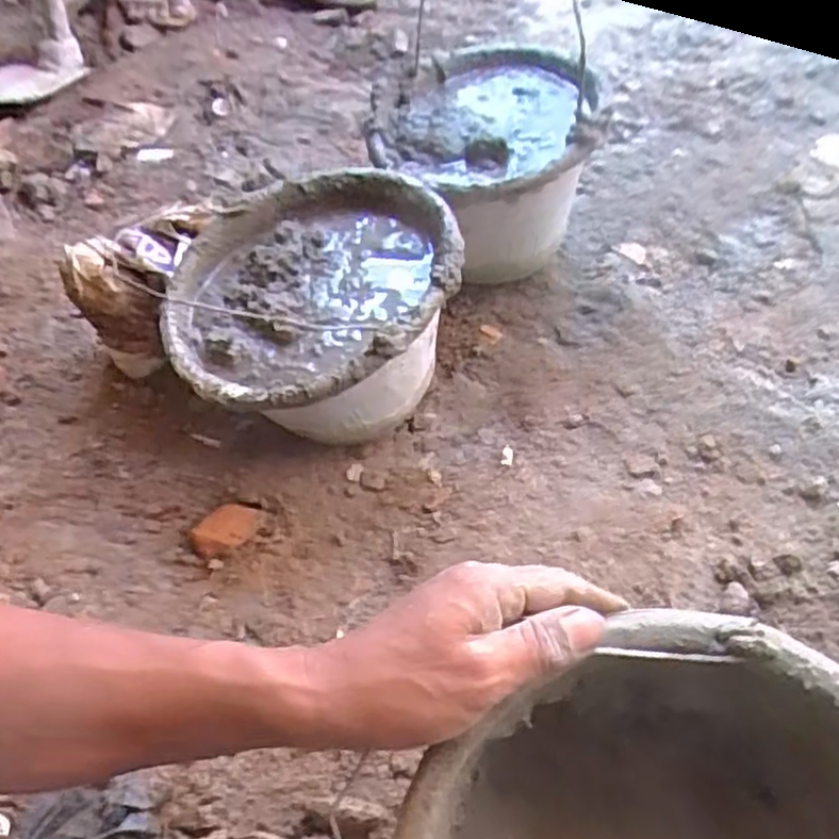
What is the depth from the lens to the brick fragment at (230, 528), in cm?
63.2
